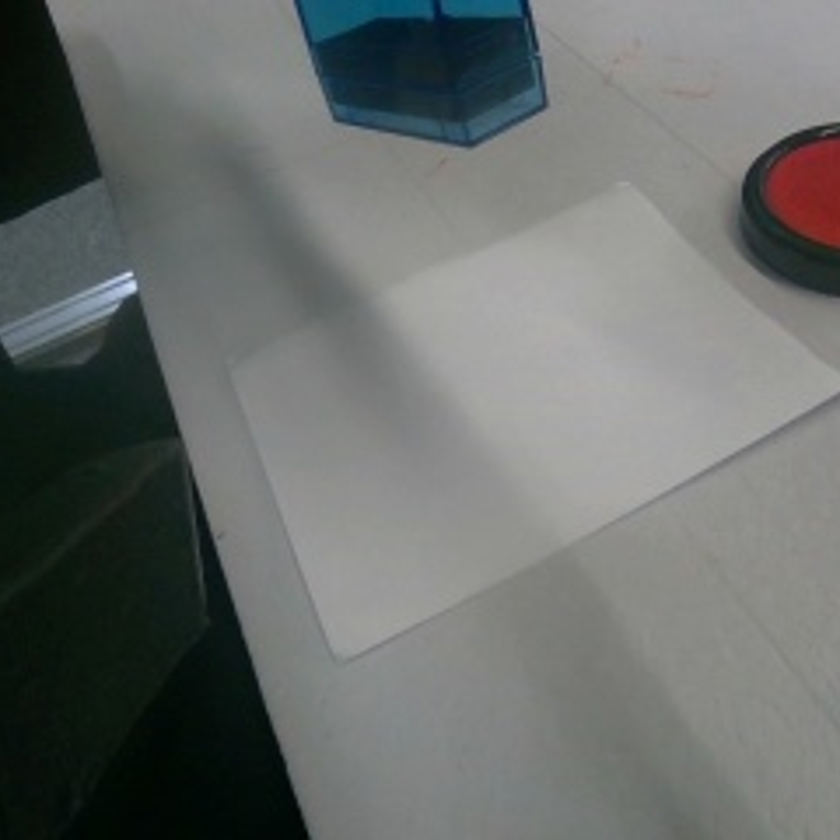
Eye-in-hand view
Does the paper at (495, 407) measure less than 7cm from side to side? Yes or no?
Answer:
No
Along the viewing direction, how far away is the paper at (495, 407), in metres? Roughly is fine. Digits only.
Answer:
0.22
